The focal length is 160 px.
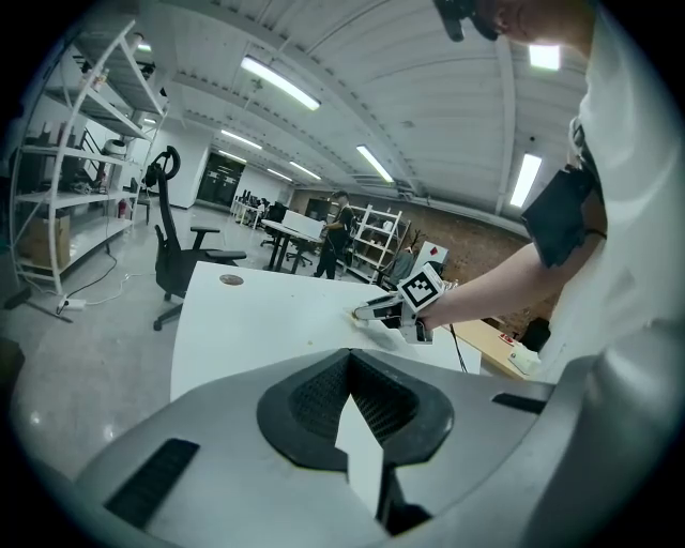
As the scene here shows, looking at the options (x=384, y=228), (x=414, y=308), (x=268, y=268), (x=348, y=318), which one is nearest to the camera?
(x=414, y=308)

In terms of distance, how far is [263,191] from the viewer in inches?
205.98

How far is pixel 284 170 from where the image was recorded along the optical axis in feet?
17.007

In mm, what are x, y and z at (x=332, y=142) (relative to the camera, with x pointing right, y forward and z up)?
(-312, 3176, 2955)

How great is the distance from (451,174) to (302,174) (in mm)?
4694

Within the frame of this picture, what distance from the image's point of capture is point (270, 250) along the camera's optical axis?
136.73 inches

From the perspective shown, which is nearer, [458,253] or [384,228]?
[458,253]

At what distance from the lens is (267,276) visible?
1.464ft

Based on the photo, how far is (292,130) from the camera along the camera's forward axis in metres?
2.860

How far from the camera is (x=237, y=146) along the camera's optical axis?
428.4 cm

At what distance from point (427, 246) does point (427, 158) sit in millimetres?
1737

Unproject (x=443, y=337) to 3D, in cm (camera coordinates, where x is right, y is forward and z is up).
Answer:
(35.6, 51.5, -24.6)

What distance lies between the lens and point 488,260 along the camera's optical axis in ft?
9.267

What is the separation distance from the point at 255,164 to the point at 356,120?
4578 millimetres

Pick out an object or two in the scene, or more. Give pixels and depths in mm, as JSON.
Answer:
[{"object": "table", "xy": [247, 321], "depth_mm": 248}]

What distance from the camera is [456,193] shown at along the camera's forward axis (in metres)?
3.082

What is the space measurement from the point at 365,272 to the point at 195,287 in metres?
4.304

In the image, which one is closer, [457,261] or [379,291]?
[379,291]
